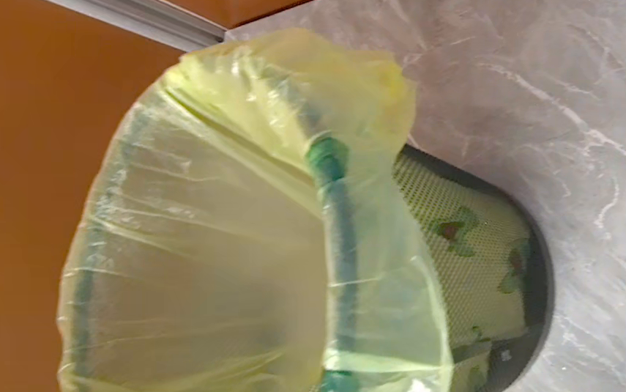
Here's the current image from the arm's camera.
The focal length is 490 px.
[request] Pixel (80, 382) and the bin at pixel (240, 283): which of them is farther from the lens?
[reply] The bin at pixel (240, 283), I'd say.
[request] Pixel (200, 42) and pixel (571, 113): which of them is farther from the lens?
[reply] Pixel (200, 42), I'd say.
[request] Pixel (503, 267) and pixel (302, 226): which of them is farther from the lens?
[reply] Pixel (302, 226), I'd say.
[request] How far is it from pixel (571, 113) over to the bin at pixel (240, 283) in inches?
[reply] approx 11.6 in
